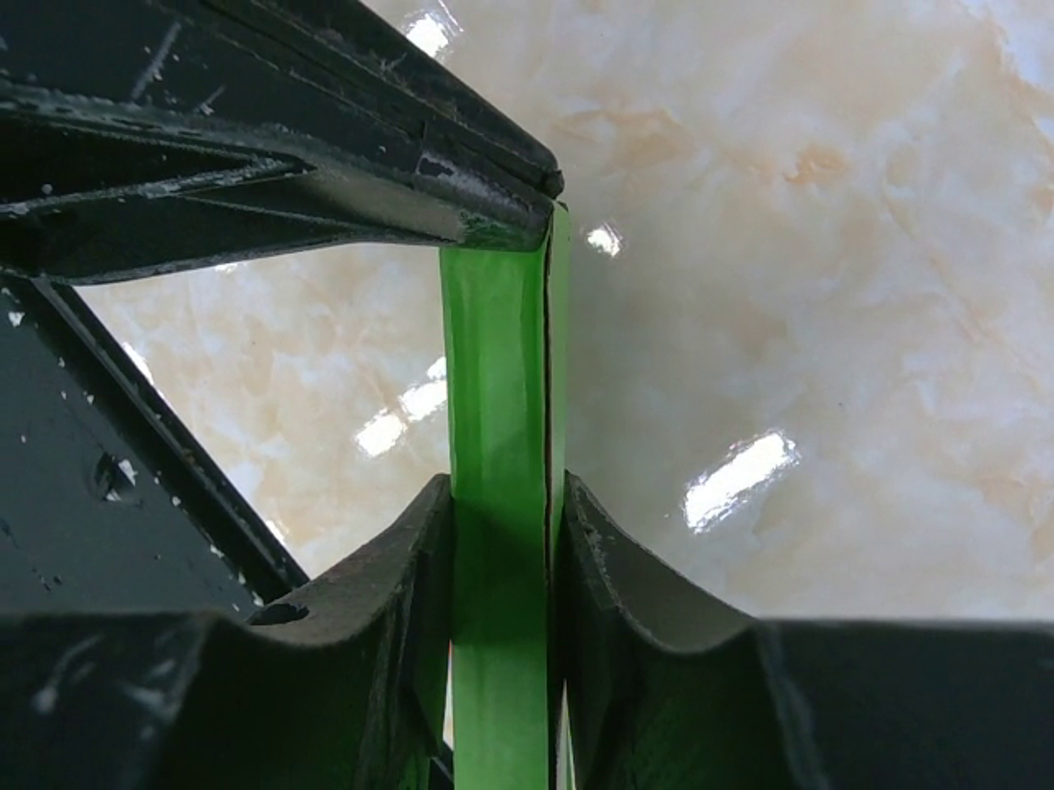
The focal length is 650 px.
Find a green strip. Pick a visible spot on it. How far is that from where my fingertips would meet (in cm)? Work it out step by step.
Where the fingertips would meet: pixel (510, 488), depth ≈ 14.9 cm
Green strip: pixel (503, 297), depth ≈ 11.6 cm
Forward = object depth - fingertip depth = 11.6 - 14.9 = -3.3 cm
Right of the fingertips ≈ -0.1 cm
Down from the fingertips ≈ -3.9 cm
Straight-line distance = sqrt(forward^2 + right^2 + down^2) = sqrt((-3.3)^2 + (-0.1)^2 + (-3.9)^2) = 5.1 cm
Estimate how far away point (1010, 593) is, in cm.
19.0
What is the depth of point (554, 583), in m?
0.12
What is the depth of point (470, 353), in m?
0.12
